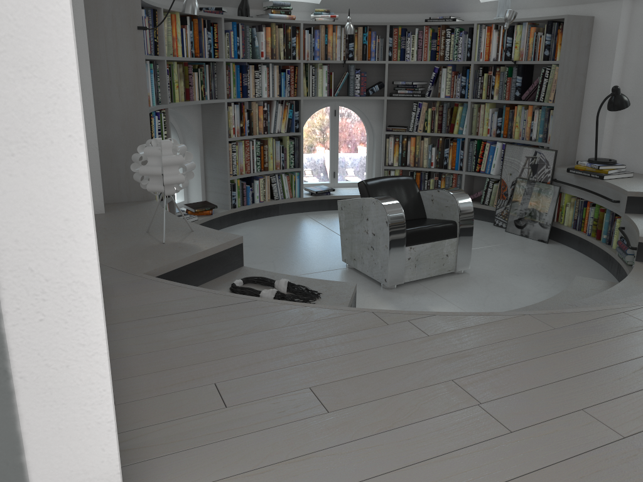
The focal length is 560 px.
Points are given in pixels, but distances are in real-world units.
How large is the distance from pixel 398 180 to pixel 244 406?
3.36 metres

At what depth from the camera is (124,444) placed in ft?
4.43

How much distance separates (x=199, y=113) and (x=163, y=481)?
4.78 m

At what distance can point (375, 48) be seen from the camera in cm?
602

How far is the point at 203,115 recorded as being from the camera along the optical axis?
561 centimetres

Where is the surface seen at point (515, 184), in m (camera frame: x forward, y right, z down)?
(5.54, 1.93, -0.39)

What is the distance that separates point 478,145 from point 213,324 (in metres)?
4.64

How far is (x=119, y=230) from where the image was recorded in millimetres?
3128

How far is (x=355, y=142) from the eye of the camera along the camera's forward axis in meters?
33.3

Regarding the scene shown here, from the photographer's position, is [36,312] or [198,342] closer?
[36,312]

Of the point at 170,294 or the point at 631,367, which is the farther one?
the point at 170,294

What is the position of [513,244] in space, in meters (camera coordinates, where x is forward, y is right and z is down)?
(5.22, 1.80, 0.19)

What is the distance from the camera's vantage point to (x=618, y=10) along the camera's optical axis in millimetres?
4860

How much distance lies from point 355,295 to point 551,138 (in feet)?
10.9

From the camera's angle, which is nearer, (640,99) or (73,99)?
(73,99)

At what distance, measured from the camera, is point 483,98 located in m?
5.78

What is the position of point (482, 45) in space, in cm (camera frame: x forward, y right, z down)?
(567, 164, -182)

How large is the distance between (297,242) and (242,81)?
1771mm

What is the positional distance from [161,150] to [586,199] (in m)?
3.72

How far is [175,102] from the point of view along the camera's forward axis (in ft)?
15.9

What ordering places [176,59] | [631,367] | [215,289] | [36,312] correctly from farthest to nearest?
[176,59], [215,289], [631,367], [36,312]

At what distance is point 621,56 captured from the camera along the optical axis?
4970mm

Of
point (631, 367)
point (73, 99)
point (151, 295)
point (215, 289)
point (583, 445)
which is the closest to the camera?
point (73, 99)
